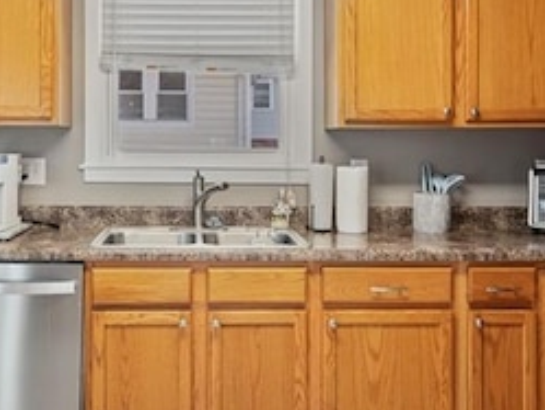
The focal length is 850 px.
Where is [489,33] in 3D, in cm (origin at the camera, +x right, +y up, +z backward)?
(87, 69, -355)

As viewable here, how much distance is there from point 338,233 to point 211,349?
33.4 inches

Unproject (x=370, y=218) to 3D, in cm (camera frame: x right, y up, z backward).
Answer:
(43, -6, -383)

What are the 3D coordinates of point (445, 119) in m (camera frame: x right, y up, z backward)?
(0.70, 0.35, -3.55)

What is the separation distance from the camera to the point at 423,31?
11.6 feet

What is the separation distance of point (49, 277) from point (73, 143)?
0.90m

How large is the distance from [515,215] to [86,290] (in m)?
1.98

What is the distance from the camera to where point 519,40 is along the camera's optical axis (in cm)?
356

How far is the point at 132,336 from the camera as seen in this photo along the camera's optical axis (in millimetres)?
3067

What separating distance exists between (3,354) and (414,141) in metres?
2.00

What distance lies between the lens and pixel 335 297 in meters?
3.14

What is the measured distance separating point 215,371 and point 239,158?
3.55ft

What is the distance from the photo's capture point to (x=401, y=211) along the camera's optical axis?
3.86 metres

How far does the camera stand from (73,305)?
3.01 meters

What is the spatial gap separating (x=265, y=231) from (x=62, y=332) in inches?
41.4

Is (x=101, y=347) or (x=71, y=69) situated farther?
(x=71, y=69)

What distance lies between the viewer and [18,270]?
2.99 m

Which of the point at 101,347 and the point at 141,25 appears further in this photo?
the point at 141,25

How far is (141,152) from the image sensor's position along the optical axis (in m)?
3.80

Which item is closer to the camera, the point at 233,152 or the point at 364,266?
the point at 364,266

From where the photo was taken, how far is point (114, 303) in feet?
10.0
